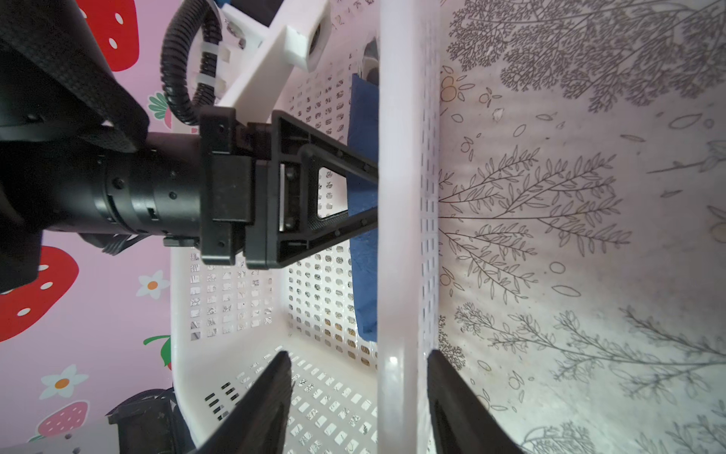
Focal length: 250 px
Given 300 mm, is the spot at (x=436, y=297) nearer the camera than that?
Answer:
yes
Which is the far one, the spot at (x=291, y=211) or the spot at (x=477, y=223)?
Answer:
the spot at (x=477, y=223)
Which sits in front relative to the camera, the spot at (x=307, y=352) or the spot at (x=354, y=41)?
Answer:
the spot at (x=354, y=41)
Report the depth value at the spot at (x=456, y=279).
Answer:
about 169 mm
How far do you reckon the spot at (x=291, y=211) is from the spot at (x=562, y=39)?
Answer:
about 162 mm
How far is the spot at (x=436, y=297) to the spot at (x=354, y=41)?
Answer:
about 210 mm
